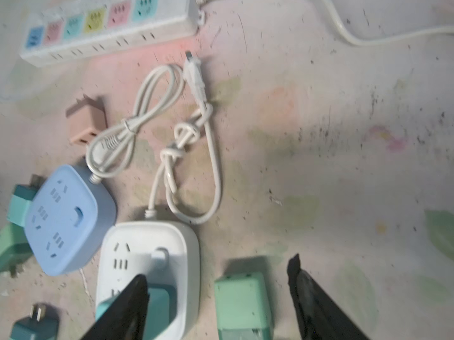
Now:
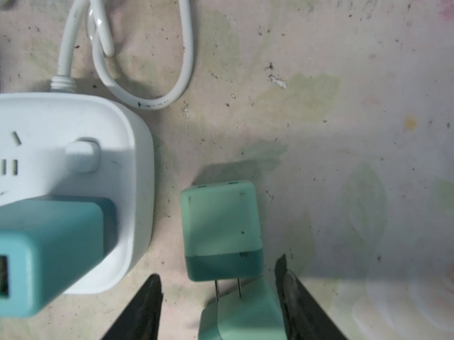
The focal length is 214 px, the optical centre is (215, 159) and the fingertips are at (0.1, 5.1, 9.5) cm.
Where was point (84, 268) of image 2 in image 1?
[158, 331]
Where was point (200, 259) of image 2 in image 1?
[227, 332]
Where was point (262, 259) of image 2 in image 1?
[270, 336]
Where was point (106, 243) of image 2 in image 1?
[170, 315]
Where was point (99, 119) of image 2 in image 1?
[168, 236]
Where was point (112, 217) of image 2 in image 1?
[174, 298]
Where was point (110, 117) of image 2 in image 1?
[174, 235]
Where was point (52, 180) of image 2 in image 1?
[143, 273]
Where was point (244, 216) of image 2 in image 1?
[253, 301]
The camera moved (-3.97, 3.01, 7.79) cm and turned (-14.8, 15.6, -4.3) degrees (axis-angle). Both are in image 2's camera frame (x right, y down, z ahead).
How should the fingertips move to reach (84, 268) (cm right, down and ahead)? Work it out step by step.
Same point in image 1: (158, 331)
Lens distortion: small, but non-square pixels can throw off triangulation
Depth: about 8.8 cm
Right of the camera: about -5.4 cm
Down from the camera: about 4.2 cm
From the fingertips = (right, down, depth) - fingertips = (-5.4, 4.2, 8.8) - (0.1, 5.1, 9.5) = (-5.5, -0.9, -0.7) cm
Would closing now pinch that exact spot? no
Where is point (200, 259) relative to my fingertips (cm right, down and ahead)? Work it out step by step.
Same point in image 1: (227, 332)
Lens distortion: small
Corrected for the turn = (227, 332) rotated by (14.8, -15.6, 4.3) degrees = (161, 256)
Disparity in x = 161 - 200 = -39 px
Pixels from centre = 161 - 215 = -54 px
Depth = (focal length * move right - pixels from centre * move ahead) / disparity = (214 * (-3.97) - (-54) * 7.79) / (-39) = (-849.58 - (-420.66)) / (-39) = -428.92 / (-39) = 11.0 cm
Right of the camera: about -0.8 cm
Down from the camera: about 4.8 cm
From the fingertips = (right, down, depth) - fingertips = (-0.8, 4.8, 11.0) - (0.1, 5.1, 9.5) = (-0.9, -0.3, 1.5) cm
Would closing now pinch that exact spot? maybe
